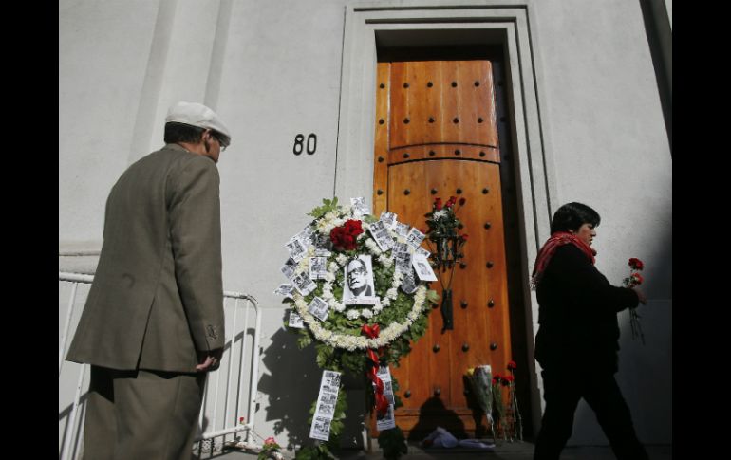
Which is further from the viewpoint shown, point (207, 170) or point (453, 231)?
point (453, 231)

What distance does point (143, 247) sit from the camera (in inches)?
82.8

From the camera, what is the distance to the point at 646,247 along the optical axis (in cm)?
451

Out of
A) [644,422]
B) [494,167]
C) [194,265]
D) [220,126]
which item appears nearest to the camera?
[194,265]

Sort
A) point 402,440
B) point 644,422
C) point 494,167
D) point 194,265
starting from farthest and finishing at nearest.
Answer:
point 494,167 → point 644,422 → point 402,440 → point 194,265

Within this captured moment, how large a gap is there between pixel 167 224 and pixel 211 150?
53cm

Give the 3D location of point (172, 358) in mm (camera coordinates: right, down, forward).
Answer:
(-834, 558, 1981)

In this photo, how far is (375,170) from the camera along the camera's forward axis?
16.9 ft

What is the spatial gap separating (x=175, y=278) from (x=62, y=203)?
3578 mm

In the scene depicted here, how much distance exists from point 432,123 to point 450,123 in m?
0.20

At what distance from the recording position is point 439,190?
5000 millimetres

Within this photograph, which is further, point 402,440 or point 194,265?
point 402,440

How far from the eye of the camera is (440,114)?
5316 mm

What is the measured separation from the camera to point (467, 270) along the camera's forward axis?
4.77 meters

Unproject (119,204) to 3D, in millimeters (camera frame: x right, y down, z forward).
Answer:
(-1198, -125, 2230)

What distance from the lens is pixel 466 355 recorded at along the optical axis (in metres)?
4.56

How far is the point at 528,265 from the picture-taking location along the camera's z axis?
4461 millimetres

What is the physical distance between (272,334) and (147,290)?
7.88 ft

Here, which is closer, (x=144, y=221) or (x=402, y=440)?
(x=144, y=221)

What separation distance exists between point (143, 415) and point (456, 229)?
3.53 m

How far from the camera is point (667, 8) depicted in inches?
198

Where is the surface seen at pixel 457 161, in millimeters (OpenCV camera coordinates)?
(1017, -759, 5094)

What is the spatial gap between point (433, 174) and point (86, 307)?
145 inches
